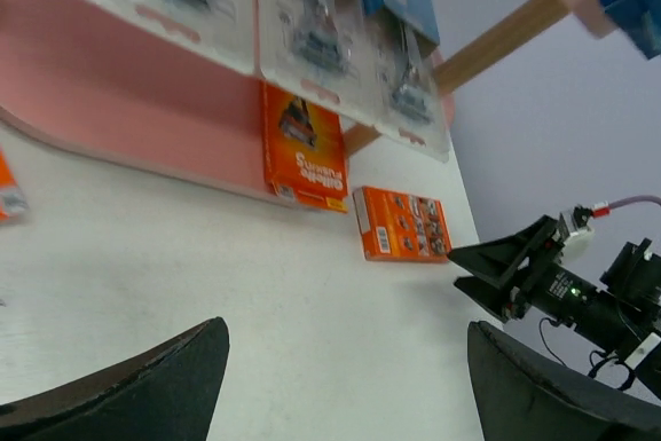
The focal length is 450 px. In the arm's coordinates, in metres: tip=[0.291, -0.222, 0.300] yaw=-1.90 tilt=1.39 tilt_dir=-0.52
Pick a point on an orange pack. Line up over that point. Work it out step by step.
Orange pack: at (304, 141)
Spot straight below the gripper: (92, 407)
Offset right in the image: about 0.129 m
Offset up in the image: about 0.296 m
Image right, in the arm's axes = (cos(yaw), sin(yaw)) = (cos(-1.90), sin(-1.90)) = (-0.323, -0.946)
Image up, in the arm's axes = (-sin(yaw), cos(yaw)) = (0.946, -0.323)
Move = offset right * image right + offset up * image up = 0.129 * (-0.323, -0.946) + 0.296 * (0.946, -0.323) = (0.238, -0.218) m
Goal = tip + move = (0.291, -0.222) + (0.238, -0.218) = (0.529, -0.440) m
Length of the move = sqrt(0.238^2 + (-0.218)^2) = 0.323 m
Lined up before the move (within 0.02 m)? 0.323 >= 0.02, so no
